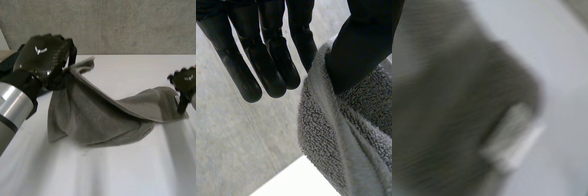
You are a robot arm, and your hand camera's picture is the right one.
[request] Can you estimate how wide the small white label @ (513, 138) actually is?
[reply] 0.041 m
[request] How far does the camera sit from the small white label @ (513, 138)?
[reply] 0.300 m.
